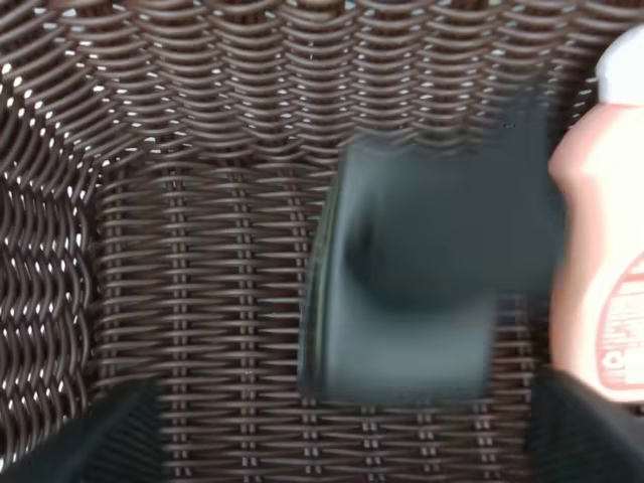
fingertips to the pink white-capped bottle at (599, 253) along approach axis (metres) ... 0.052
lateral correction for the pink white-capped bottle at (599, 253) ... right
